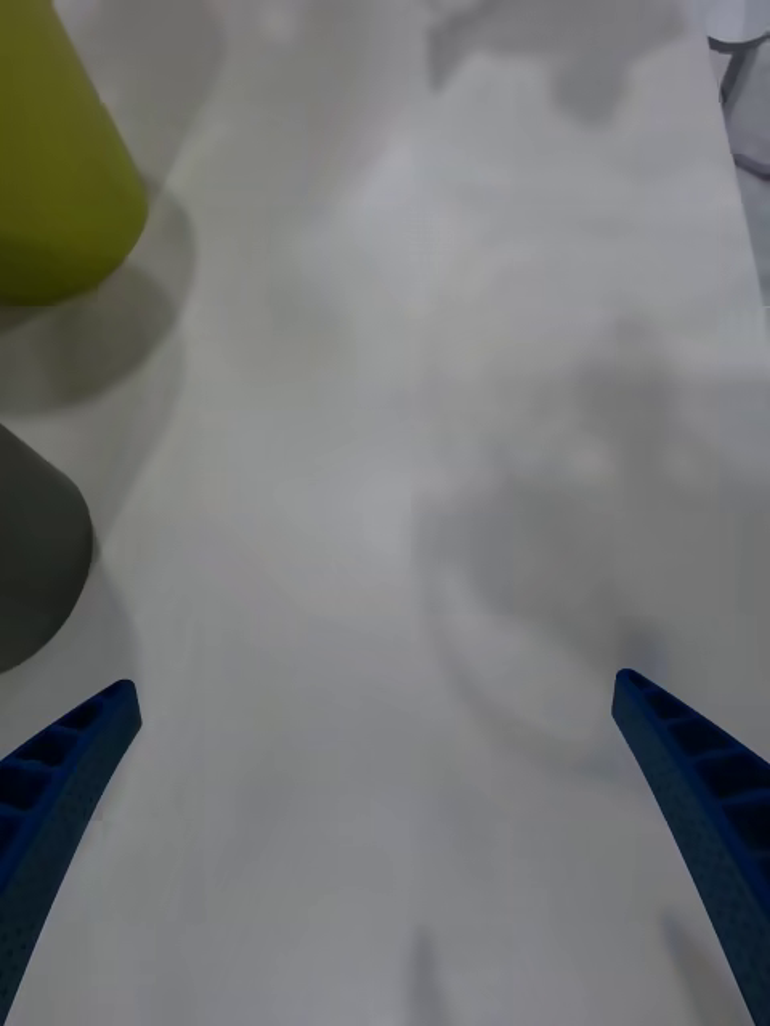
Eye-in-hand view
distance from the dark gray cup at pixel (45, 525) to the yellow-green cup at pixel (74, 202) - 22.9 cm
